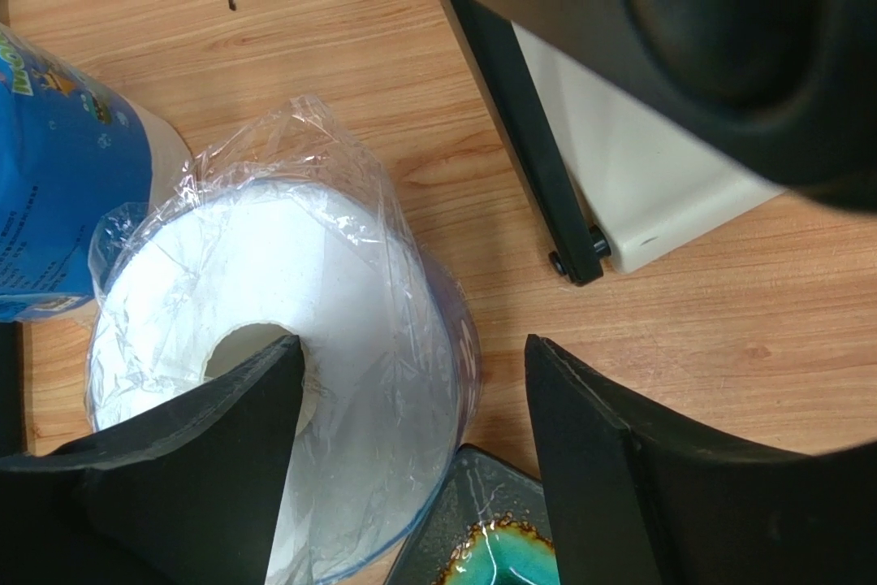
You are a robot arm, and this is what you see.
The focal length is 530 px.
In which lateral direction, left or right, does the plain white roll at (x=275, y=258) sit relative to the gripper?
left
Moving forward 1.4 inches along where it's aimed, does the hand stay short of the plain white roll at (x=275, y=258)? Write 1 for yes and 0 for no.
0
